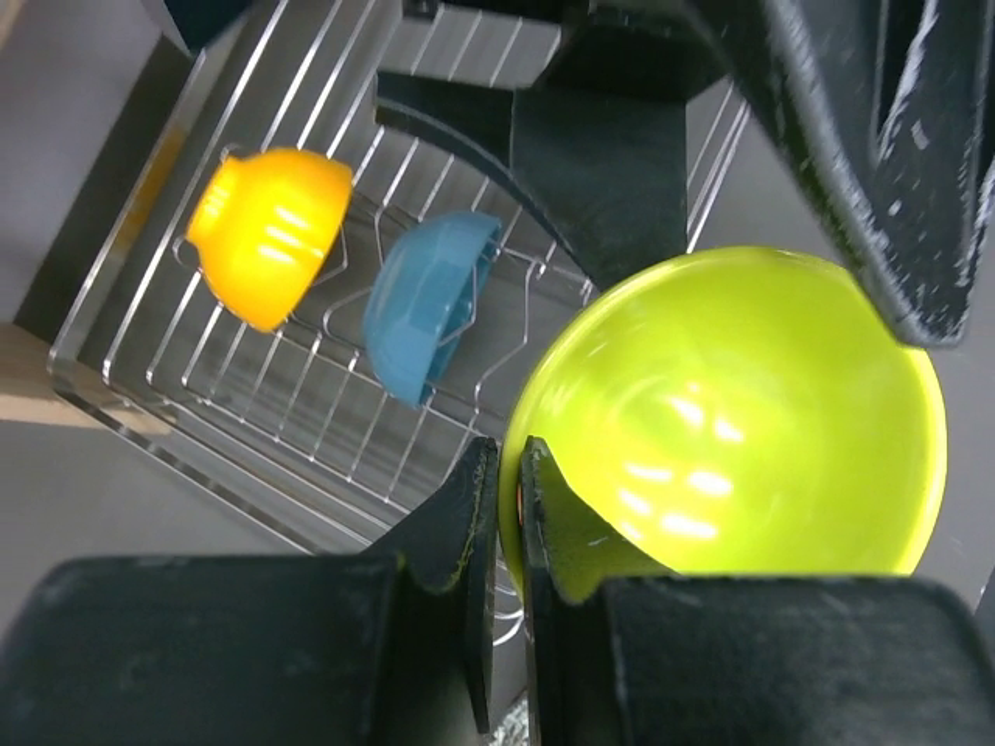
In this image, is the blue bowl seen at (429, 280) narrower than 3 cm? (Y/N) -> N
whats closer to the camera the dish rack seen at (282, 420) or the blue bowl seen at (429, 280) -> blue bowl
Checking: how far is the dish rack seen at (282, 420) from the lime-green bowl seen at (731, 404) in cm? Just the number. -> 33.6
